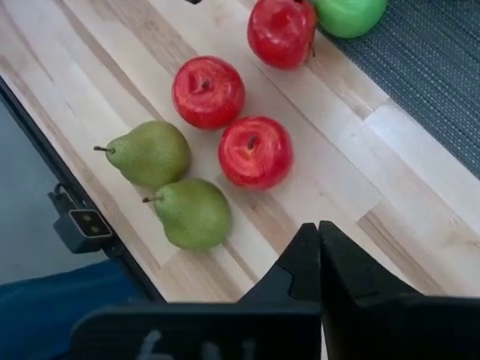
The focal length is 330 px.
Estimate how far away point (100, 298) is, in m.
0.406
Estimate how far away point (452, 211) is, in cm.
35.6
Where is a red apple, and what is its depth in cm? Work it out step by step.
Pixel: (208, 88)
Edge pixels: (176, 76), (240, 109)
Size in the image = sqrt((240 - 176)**2 + (109 - 76)**2) = 72 px
Actual size ~ 7.7 cm
Distance = focal length * actual size / size in the image = 330 * 7.7 / 72 = 35.3 cm
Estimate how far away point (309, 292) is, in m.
0.064
